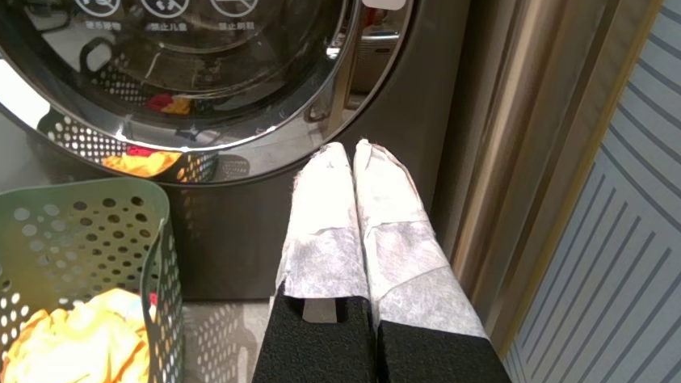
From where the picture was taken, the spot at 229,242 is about 76.6 cm away.
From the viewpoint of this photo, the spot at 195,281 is 81.6 cm away.
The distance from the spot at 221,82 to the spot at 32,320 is 45.0 cm.
